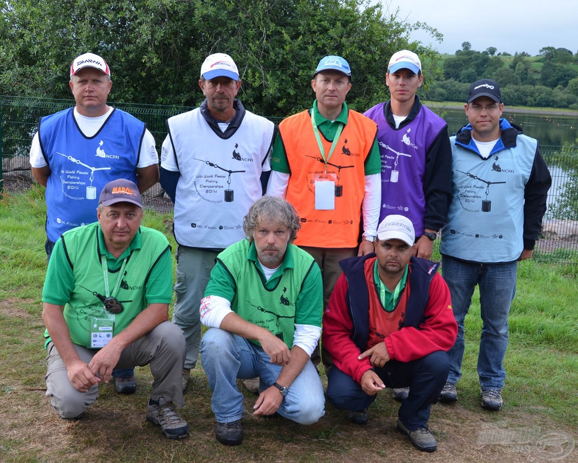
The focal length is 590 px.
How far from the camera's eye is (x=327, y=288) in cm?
433

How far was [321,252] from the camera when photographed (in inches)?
165

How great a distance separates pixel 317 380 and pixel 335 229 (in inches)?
41.1

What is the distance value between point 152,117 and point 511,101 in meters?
39.1

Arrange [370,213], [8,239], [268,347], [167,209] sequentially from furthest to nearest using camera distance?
[167,209] > [8,239] > [370,213] > [268,347]

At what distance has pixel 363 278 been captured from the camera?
3742 millimetres

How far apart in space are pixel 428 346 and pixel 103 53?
8.40m

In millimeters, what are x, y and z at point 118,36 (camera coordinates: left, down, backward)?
(2885, -3299, -9992)

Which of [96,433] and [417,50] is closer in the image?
[96,433]

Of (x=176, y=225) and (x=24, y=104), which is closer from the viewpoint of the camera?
(x=176, y=225)

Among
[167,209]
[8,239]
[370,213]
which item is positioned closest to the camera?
[370,213]

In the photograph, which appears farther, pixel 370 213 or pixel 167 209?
pixel 167 209

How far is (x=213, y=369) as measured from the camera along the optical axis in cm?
351

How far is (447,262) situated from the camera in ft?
14.2

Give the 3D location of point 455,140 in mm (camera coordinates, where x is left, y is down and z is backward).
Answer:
(-1196, -650, -4230)

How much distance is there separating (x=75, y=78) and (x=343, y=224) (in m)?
2.12

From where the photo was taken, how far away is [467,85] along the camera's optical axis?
3419 cm

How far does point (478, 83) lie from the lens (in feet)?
13.6

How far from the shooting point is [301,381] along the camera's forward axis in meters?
3.59

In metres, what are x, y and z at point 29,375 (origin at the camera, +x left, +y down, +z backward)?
(1.91, 1.06, -4.34)

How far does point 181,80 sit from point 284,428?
7741 millimetres

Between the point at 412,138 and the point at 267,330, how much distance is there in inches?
66.9

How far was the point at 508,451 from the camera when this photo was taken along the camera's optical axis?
3639mm
